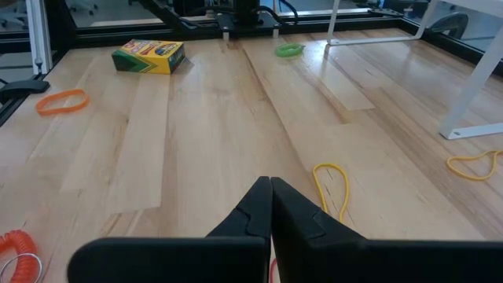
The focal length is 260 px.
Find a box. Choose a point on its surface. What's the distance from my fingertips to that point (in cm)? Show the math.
Where the fingertips would meet: pixel (274, 186), depth ≈ 10.9 cm
Box: pixel (145, 56), depth ≈ 40.0 cm
Ahead = object depth - fingertip depth = 40.0 - 10.9 = 29.1 cm
Right of the fingertips ≈ -17.4 cm
Down from the fingertips ≈ -15.6 cm
Straight-line distance = √(ahead² + right² + down²) = √(29.1² + (-17.4)² + (-15.6)²) = 37.3 cm
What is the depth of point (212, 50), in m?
0.49
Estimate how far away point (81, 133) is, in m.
0.29
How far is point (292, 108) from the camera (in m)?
0.34
